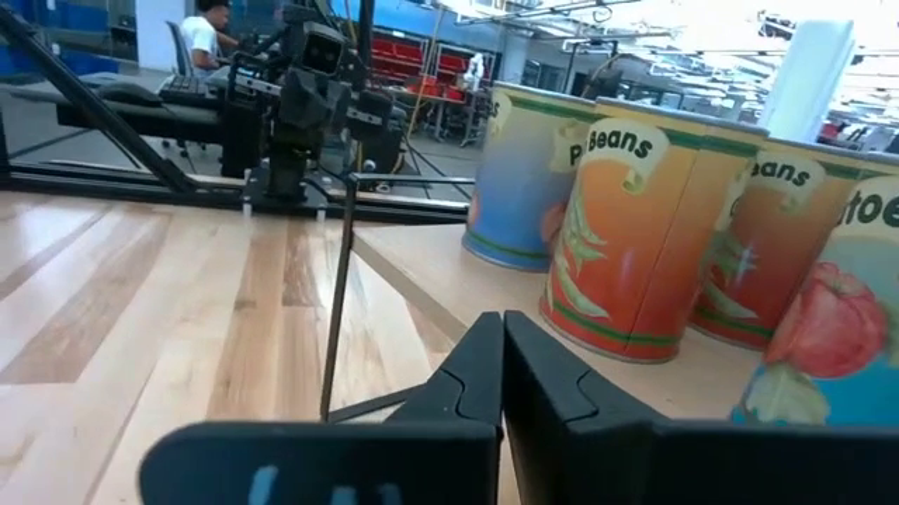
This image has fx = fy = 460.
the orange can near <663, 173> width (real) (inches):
2.2
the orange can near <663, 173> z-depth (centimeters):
16.1
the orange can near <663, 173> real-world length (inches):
3.8
